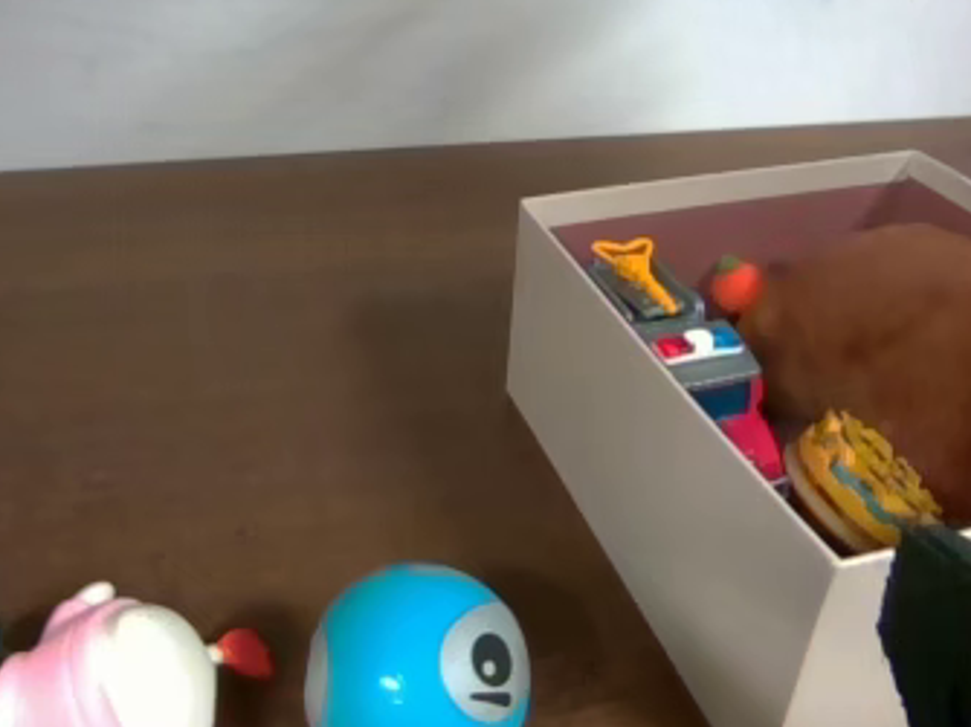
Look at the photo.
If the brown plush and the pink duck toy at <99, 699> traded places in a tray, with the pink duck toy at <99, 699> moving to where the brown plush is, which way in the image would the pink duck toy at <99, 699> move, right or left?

right

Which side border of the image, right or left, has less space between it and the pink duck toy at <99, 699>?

left

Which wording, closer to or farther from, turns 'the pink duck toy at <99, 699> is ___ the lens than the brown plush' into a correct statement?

closer to

